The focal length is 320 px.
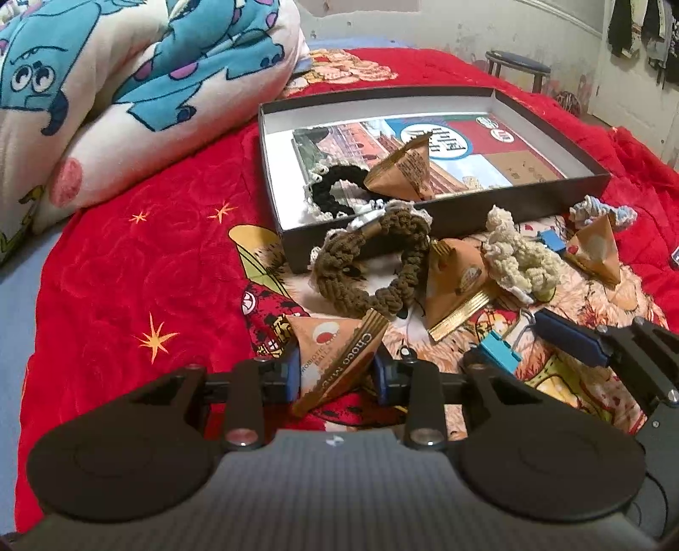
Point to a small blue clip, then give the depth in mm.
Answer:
(552,242), 204 mm

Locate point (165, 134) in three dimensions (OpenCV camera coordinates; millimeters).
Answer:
(-186, -148, 288)

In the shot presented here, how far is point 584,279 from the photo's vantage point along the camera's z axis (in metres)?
0.190

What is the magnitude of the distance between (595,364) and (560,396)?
0.098ft

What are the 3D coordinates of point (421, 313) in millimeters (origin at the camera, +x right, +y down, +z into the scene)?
(54, 27, 191)

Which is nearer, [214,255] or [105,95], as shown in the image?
[214,255]

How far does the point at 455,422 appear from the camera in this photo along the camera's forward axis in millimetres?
135

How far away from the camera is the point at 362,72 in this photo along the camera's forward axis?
0.495 meters

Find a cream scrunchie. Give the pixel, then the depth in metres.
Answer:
[518, 259], 0.184 metres

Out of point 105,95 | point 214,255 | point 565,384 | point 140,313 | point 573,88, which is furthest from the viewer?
point 573,88

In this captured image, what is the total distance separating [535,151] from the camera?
30.1 centimetres

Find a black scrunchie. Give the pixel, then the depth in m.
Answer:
(335, 191), 0.246 m

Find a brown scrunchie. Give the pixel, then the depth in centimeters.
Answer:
(374, 263), 21.2 centimeters

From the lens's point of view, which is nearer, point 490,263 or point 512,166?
point 490,263

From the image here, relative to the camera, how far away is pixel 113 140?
0.260m

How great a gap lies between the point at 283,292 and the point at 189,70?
29.0 cm

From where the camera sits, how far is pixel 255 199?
26.1 centimetres

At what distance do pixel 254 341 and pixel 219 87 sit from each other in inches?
11.42

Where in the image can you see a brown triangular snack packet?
(338, 354)

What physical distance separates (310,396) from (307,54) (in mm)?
617

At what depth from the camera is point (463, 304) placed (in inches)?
7.20

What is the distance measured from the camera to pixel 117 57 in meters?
0.232

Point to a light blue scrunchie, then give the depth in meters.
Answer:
[603,212], 0.177 meters
